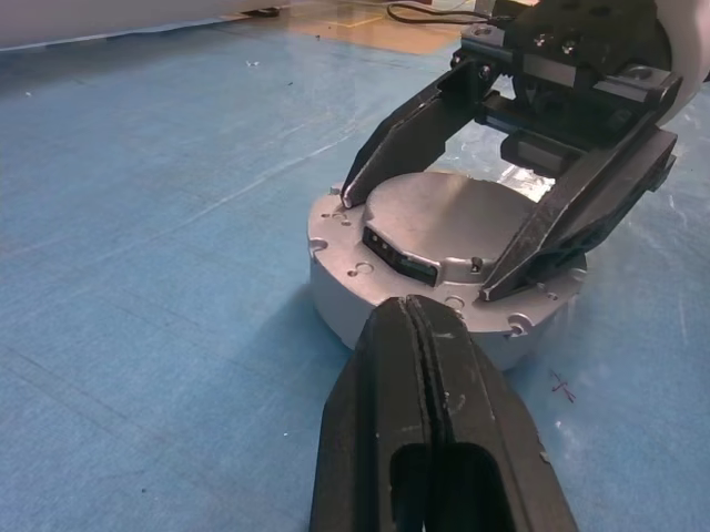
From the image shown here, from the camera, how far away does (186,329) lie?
0.162 meters

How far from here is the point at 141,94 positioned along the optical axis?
0.371 metres

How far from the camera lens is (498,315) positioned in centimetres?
12.1

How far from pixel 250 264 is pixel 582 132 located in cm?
14.2

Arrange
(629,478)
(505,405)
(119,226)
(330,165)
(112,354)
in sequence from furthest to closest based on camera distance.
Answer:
(330,165), (119,226), (112,354), (629,478), (505,405)

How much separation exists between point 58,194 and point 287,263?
142 mm

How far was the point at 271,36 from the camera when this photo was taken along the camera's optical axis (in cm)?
58.6

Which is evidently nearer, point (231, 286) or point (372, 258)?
point (372, 258)

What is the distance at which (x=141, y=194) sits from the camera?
237 mm

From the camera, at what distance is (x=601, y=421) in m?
0.147

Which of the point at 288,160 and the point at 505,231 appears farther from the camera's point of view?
the point at 288,160

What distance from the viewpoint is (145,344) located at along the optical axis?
156mm

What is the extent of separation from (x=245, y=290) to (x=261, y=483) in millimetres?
80

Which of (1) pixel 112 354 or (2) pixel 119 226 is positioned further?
(2) pixel 119 226

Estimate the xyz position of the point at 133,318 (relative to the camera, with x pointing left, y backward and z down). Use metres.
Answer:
(0.084, -0.165, 0.019)

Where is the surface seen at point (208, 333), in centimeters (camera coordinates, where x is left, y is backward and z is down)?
(5.4, -16.1, 2.4)

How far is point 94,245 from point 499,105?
0.188 metres

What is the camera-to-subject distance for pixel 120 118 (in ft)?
1.076

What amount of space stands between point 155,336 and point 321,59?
0.432 meters

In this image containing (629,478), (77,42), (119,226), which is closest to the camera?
(629,478)

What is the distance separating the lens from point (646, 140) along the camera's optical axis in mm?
129

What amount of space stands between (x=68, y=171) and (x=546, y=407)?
0.281 metres

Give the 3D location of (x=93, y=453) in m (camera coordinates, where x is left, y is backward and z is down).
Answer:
(0.075, -0.125, 0.054)
